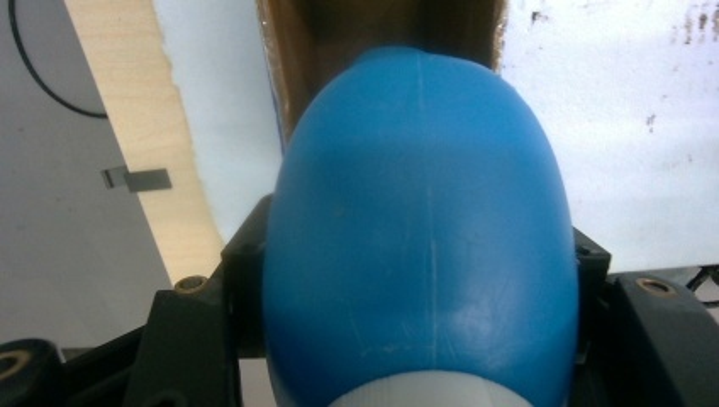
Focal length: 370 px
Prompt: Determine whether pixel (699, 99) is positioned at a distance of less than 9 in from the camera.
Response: No

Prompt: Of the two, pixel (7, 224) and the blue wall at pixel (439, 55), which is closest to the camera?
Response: I don't see any blue wall in this image.

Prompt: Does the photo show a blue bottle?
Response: Yes

